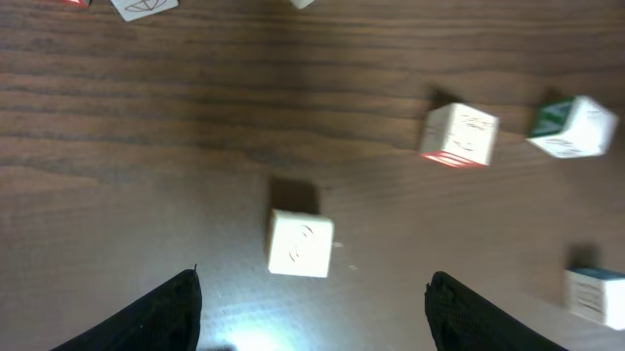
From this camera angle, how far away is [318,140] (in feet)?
0.638

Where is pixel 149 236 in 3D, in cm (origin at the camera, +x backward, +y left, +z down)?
(-17.2, 9.0, 3.3)

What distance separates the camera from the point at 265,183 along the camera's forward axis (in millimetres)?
187

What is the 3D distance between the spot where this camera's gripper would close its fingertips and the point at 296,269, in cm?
6.3

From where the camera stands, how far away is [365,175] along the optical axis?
7.88 inches

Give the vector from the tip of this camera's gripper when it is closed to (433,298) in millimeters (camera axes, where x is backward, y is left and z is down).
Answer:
(2, -36, 2)

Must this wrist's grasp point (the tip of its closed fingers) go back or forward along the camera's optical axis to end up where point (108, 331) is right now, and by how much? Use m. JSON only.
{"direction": "back", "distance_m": 0.036}

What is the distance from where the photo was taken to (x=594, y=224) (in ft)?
0.779

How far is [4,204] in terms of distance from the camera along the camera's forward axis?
159mm

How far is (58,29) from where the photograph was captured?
166 mm

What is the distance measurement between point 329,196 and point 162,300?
0.427ft

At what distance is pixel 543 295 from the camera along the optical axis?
0.740ft

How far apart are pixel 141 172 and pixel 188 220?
0.037 meters

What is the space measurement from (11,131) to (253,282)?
14.8 centimetres

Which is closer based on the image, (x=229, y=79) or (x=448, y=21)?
(x=229, y=79)

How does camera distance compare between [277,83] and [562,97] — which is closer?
[277,83]

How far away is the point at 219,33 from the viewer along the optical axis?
0.603 ft

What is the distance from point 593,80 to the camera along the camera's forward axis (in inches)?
9.52

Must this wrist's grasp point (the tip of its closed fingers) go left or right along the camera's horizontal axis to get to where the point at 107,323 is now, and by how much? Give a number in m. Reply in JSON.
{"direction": "left", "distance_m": 0.040}

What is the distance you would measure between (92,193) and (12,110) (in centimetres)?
5.7

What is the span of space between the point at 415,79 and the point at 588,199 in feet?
0.540

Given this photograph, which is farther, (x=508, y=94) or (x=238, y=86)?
(x=508, y=94)

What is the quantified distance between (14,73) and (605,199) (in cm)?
39.3

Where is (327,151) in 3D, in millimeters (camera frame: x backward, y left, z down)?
(-196, -8, -15)

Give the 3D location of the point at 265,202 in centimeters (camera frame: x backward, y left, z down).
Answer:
(-18.6, 2.9, 1.5)
